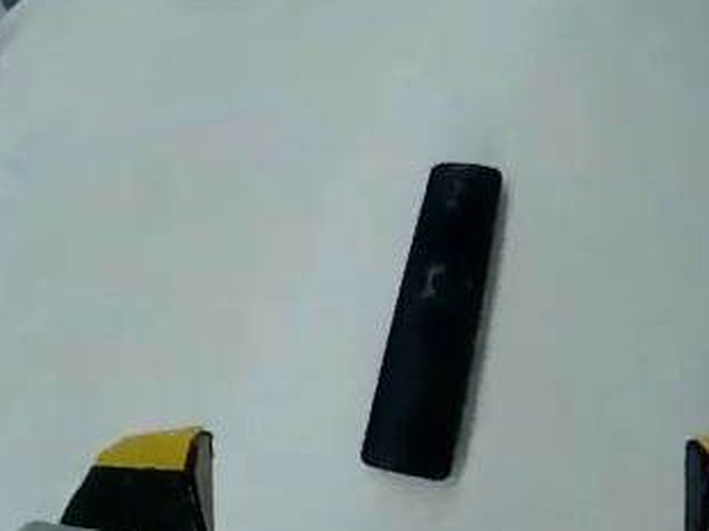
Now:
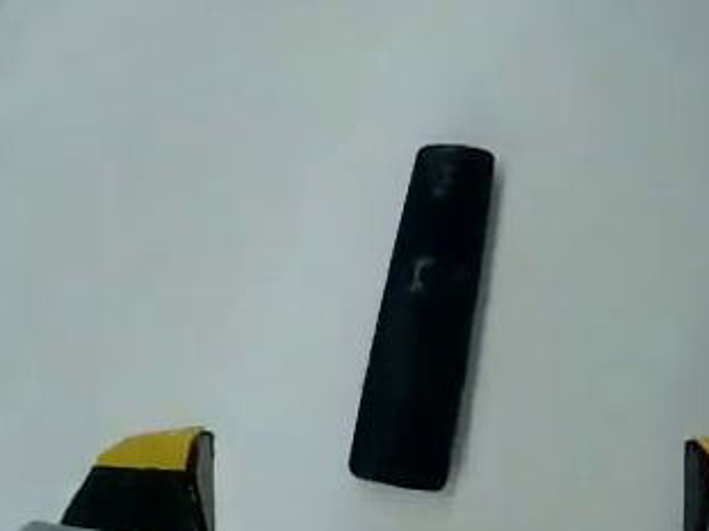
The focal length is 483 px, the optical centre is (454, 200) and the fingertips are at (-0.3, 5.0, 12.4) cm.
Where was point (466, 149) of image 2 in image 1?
[476, 167]
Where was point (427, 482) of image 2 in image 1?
[433, 471]
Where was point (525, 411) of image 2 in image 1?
[528, 409]
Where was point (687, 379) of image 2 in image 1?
[684, 384]
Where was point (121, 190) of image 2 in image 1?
[146, 203]
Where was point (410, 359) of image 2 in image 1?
[421, 359]
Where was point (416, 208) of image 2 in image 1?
[429, 220]
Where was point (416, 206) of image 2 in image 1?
[429, 218]
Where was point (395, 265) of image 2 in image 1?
[409, 272]
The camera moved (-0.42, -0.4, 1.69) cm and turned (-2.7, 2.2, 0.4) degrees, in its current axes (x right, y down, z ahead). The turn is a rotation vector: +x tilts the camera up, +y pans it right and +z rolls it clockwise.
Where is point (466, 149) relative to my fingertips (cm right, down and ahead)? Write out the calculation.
Same point in image 1: (476, 167)
Lens distortion: small
With the camera's turn undone = (476, 167) rotated by (2.7, -2.2, -0.4) degrees = (457, 144)
Shift in x = 457 - 466 = -9 px, too small to triangulate
Estimated depth ~ 22.3 cm
Right of the camera = (x - centre x) * depth / focal length = (466 - 454) * 22.3 / 483 = 0.6 cm
Down from the camera = (y - centre y) * depth / focal length = (149 - 200) * 22.3 / 483 = -2.4 cm
From the fingertips = (right, down, depth) - fingertips = (0.6, -2.4, 22.3) - (-0.3, 5.0, 12.4) = (0.9, -7.4, 9.9) cm
Between the fingers? no
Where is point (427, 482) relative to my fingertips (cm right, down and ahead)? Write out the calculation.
Same point in image 1: (433, 471)
Lens distortion: large, but it has little effect on this depth
With the camera's turn undone = (433, 471) rotated by (2.7, -2.2, -0.4) degrees = (417, 443)
Shift in y = 443 - 482 = -39 px
Pixels from centre = 443 - 200 = 243 px
Depth = (focal length * move down - pixels from centre * move ahead) / shift = (483 * (-0.4) - 243 * 1.69) / (-39) = (-193.2 - 410.67) / (-39) = -603.87 / (-39) = 15.5 cm
Right of the camera ~ -1.0 cm
Down from the camera ~ 10.3 cm
From the fingertips = (right, down, depth) - fingertips = (-1.0, 10.3, 15.5) - (-0.3, 5.0, 12.4) = (-0.7, 5.3, 3.1) cm
Between the fingers? no
